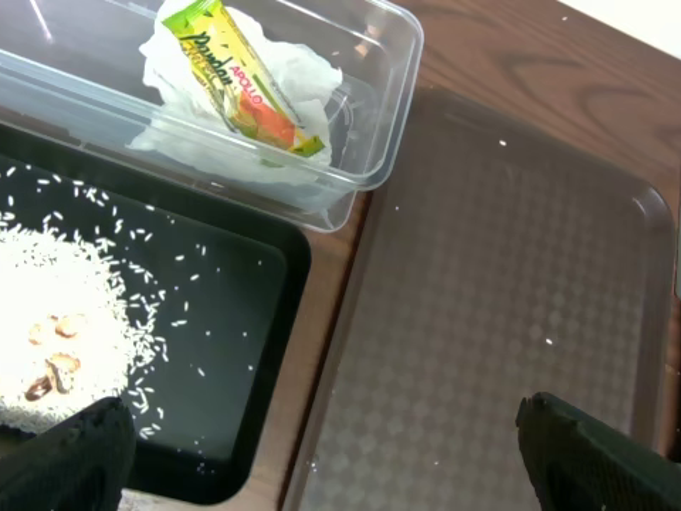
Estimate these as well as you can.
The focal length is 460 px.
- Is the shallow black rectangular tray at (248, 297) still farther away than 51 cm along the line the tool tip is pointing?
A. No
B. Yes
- A.
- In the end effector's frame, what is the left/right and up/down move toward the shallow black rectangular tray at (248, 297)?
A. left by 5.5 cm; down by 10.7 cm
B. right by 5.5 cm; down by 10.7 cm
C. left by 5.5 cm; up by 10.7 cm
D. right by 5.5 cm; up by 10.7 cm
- A.
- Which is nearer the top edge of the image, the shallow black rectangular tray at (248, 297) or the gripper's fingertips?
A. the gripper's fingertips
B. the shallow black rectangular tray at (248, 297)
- B.
